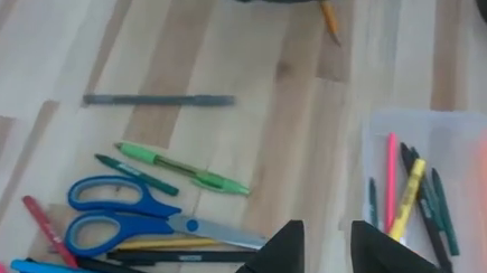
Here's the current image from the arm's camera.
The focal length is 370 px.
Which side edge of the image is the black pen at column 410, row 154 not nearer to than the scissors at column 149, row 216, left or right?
left
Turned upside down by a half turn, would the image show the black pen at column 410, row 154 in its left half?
yes
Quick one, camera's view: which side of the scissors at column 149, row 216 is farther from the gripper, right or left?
left
